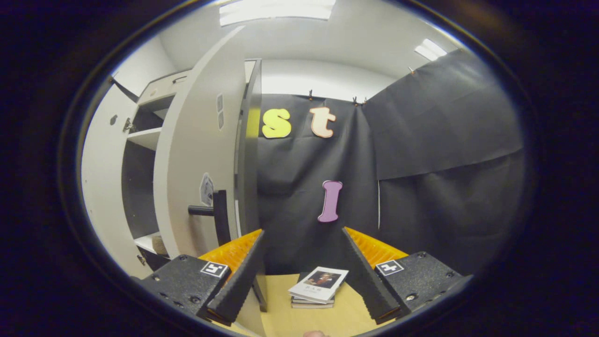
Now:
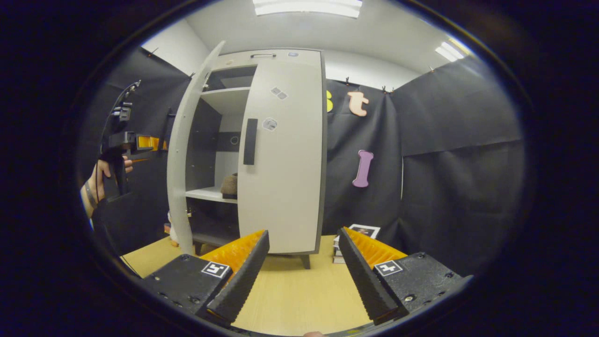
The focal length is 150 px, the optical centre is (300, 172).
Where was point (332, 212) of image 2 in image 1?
[295, 252]
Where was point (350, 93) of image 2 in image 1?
[313, 110]
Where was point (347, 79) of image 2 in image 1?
[310, 93]
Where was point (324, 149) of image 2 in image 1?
[240, 217]
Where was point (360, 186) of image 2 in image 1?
[327, 221]
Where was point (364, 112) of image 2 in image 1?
[329, 132]
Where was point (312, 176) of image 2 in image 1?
hidden
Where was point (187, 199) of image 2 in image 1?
[137, 247]
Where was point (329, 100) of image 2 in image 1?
[287, 122]
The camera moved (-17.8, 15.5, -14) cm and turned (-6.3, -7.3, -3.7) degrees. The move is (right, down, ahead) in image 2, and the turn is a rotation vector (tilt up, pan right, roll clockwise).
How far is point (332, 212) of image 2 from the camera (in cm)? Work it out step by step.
Match in image 1: (295, 252)
Lens distortion: too large to triangulate
Estimated depth ≈ 106.2 cm
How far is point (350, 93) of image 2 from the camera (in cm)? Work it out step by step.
Match in image 1: (313, 110)
Lens distortion: too large to triangulate
Estimated depth ≈ 111.7 cm
